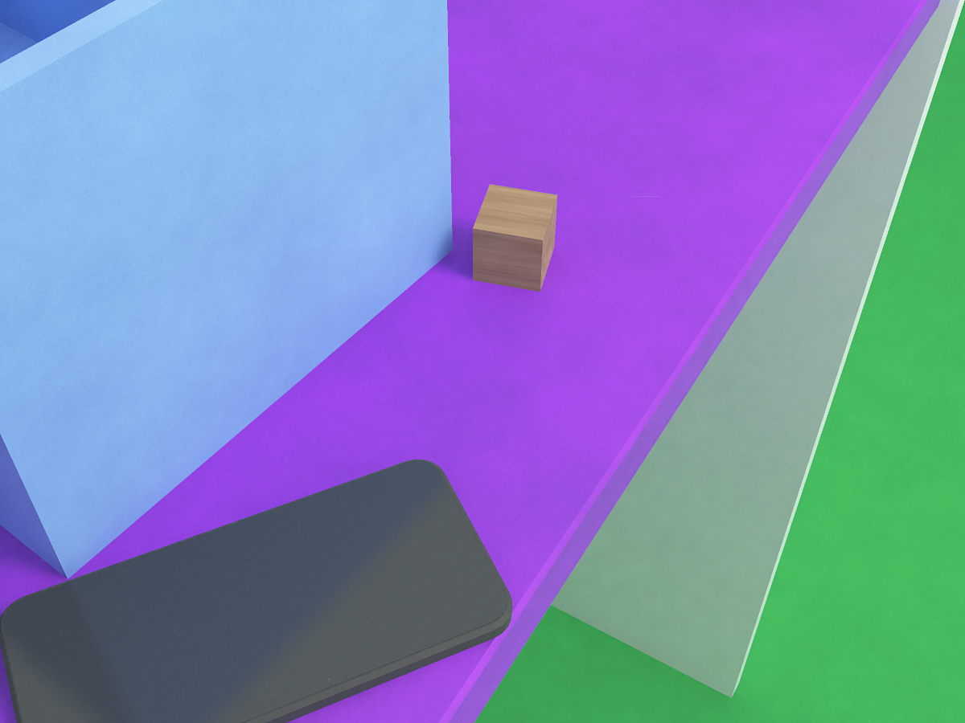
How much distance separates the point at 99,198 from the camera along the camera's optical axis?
32.7 cm

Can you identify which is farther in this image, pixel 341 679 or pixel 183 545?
pixel 183 545

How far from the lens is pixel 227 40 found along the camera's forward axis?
33.9 cm

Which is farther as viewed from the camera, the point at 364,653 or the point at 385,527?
the point at 385,527

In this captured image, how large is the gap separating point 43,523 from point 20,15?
0.324m

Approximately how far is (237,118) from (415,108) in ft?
0.293

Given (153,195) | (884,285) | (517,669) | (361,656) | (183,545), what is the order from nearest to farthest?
(153,195), (361,656), (183,545), (517,669), (884,285)

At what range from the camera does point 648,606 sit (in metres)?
1.248

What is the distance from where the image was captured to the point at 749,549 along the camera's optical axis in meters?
1.095

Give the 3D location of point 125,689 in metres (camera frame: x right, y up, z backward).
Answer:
(-0.106, -0.097, -0.358)

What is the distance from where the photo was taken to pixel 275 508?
15.87 inches

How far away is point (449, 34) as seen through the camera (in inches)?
23.95

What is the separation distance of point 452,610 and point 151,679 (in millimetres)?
92

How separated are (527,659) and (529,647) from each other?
15mm

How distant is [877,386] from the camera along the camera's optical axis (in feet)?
5.159

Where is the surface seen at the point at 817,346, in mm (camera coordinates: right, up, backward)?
(246, 11, -892)

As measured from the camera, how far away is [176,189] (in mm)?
350
